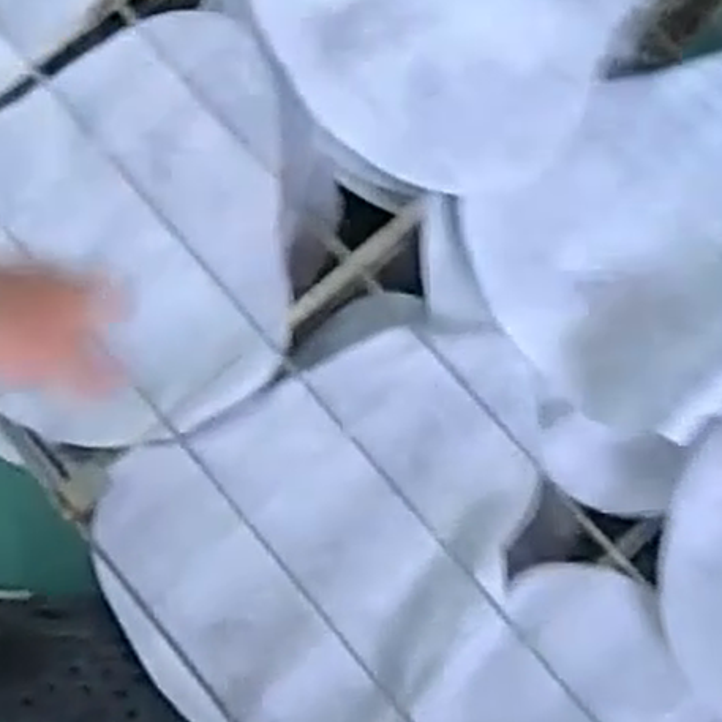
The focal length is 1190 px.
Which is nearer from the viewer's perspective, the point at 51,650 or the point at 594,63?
the point at 594,63

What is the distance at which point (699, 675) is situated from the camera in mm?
852

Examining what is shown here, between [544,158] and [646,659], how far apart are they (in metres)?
0.38

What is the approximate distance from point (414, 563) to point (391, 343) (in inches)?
6.55

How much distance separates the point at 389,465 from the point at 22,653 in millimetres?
373

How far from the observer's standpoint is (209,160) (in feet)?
3.15

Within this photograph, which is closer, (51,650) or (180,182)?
(180,182)

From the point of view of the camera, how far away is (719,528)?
0.87m

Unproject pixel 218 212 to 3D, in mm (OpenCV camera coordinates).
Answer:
(-110, -118, 949)

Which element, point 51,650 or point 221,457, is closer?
point 221,457

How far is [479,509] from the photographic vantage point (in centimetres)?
90.4

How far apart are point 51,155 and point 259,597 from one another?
0.39m

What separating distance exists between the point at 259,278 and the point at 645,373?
30.5 cm

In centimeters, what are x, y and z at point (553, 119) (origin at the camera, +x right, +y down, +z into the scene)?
(15.2, -19.1, 91.8)

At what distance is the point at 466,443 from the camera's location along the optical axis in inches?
35.92

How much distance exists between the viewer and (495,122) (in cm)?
91.7

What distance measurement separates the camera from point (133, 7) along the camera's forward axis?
3.252 feet

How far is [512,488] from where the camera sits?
902mm

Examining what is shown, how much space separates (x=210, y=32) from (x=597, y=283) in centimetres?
38.3

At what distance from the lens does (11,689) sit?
3.413ft

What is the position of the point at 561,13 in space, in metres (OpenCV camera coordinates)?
(0.160, -0.278, 0.925)
